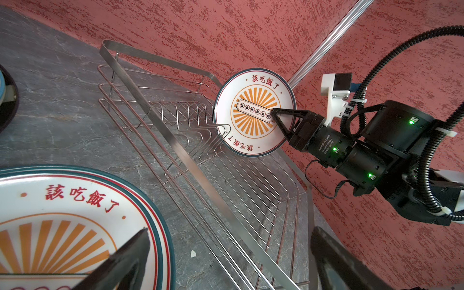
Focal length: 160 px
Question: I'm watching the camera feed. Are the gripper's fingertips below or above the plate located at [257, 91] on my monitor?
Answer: The gripper's fingertips appear below the plate located at [257, 91] in the image.

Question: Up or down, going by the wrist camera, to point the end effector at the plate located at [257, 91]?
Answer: That's a move up.

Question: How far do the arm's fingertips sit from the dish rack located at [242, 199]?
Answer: 28.9cm from the fingertips.

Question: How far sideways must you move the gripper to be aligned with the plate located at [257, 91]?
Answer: Probably 6.4cm right.

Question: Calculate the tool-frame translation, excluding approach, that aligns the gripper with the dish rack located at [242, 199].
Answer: Move the gripper 3.2cm right and 18.7cm down.

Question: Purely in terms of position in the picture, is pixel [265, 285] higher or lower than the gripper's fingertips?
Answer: Pixel [265, 285] is lower in the picture.

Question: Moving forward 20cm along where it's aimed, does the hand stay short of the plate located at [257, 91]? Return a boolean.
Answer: true

